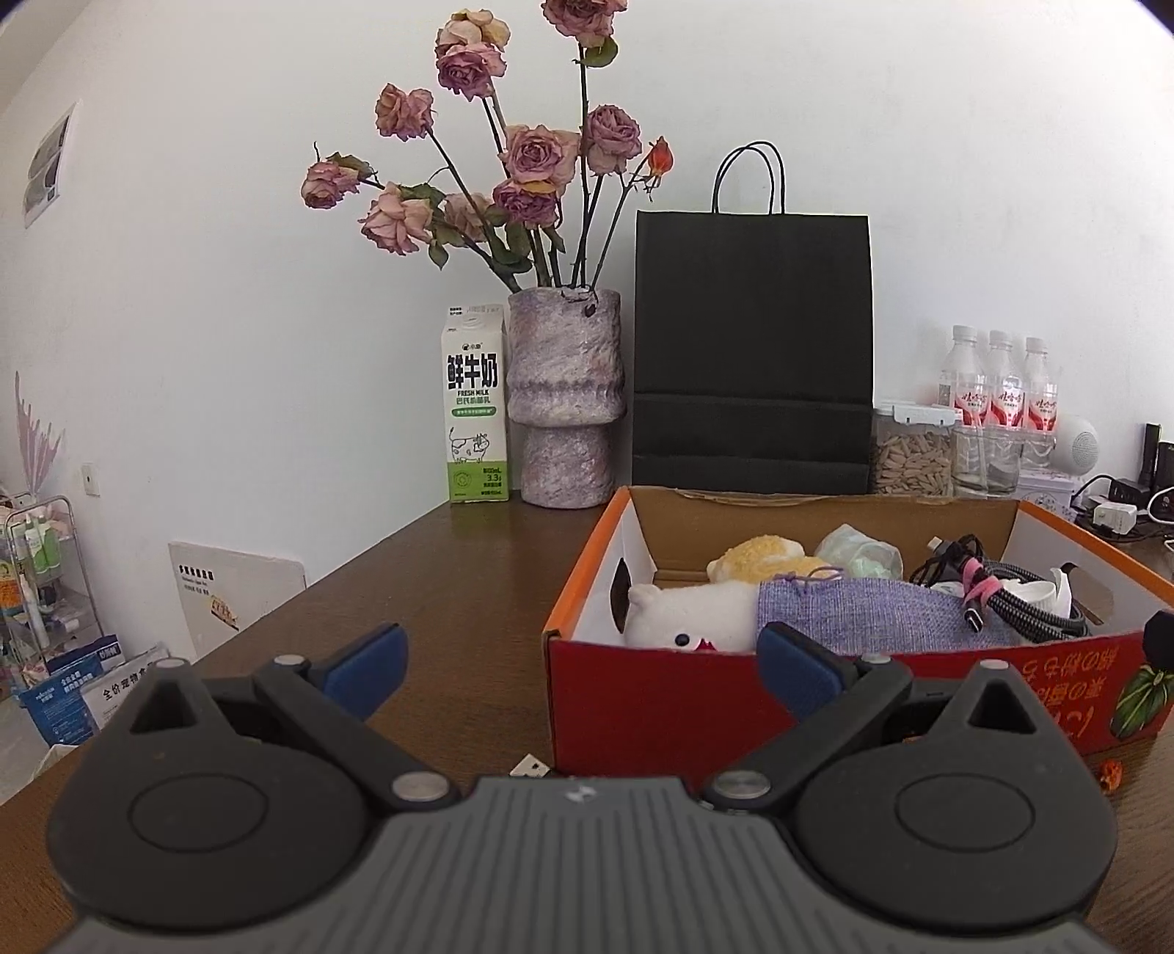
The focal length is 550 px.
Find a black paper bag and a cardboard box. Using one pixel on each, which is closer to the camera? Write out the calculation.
Black paper bag: pixel (752, 385), depth ≈ 54.2 cm
Cardboard box: pixel (475, 332), depth ≈ 61.2 cm
Compare the depths: 54.2 < 61.2
Closer: black paper bag
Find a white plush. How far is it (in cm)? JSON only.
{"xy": [715, 614], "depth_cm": 25.7}
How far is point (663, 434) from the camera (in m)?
0.572
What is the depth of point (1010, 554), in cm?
34.1
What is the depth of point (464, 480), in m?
0.646
